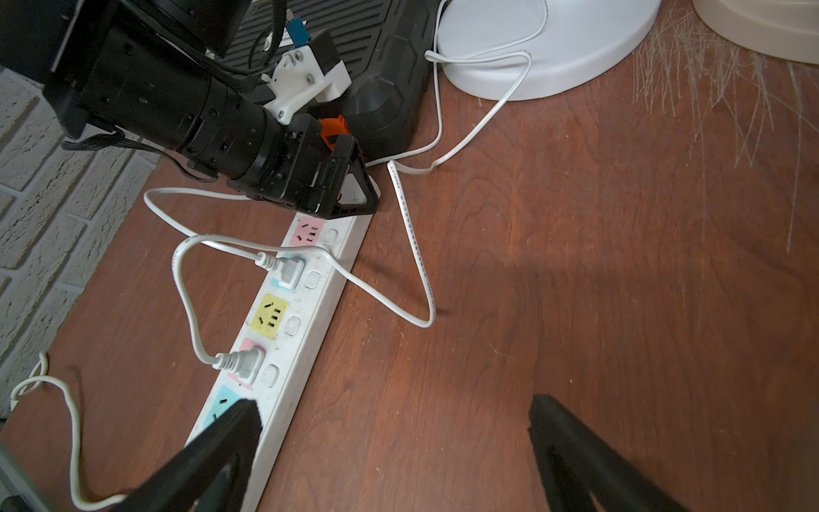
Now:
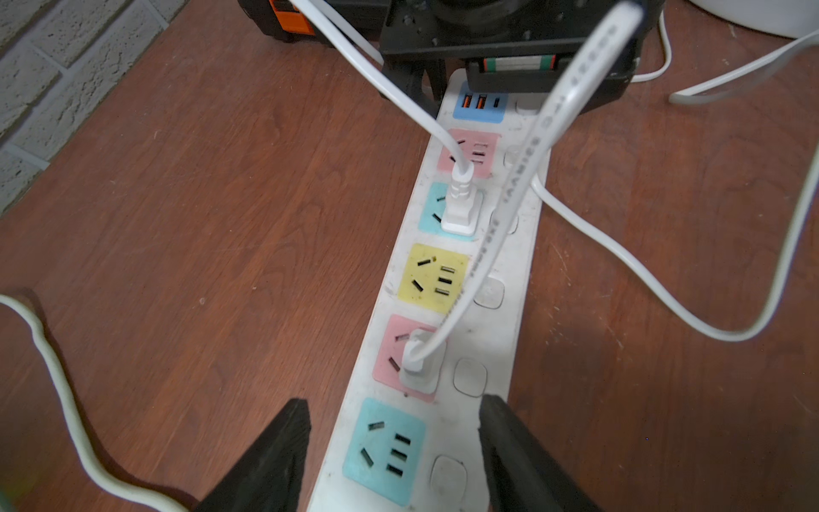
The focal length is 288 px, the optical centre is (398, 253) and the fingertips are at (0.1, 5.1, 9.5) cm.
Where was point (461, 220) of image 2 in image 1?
[287, 280]
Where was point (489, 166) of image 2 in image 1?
[315, 241]
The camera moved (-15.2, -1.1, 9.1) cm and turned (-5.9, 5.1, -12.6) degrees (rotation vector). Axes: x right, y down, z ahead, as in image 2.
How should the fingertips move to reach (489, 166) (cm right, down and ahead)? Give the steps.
In image 1: (315, 241)
Lens distortion: small
Without the rotation = (315, 241) rotated by (5.9, -5.1, 12.6) degrees = (294, 189)
Shift in x = 294 - 489 = -195 px
Pixels from centre = 294 - 398 = -104 px
Depth = (focal length * move right - pixels from centre * move ahead) / shift = (288 * (-15.2) - (-104) * 9.1) / (-195) = (-4377.6 - (-946.4)) / (-195) = -3431.2 / (-195) = 17.6 cm
Right of the camera ~ 5.6 cm
Down from the camera ~ -5.0 cm
From the fingertips = (right, down, depth) - fingertips = (5.6, -5.0, 17.6) - (0.1, 5.1, 9.5) = (5.5, -10.1, 8.1) cm
Is that point where the fingertips would close? no
